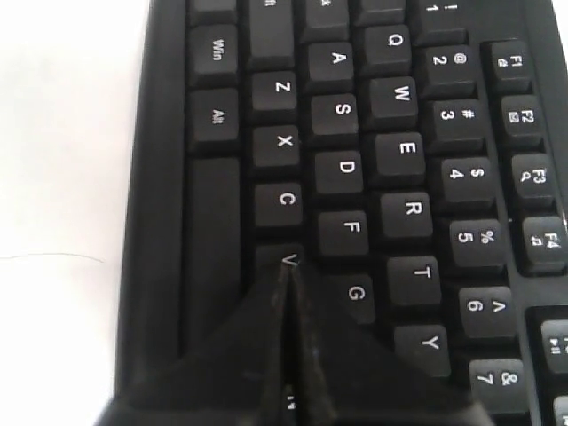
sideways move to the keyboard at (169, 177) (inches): 1.5 left
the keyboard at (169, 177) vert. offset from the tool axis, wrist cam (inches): 1.2 up
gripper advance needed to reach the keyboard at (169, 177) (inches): 1.4
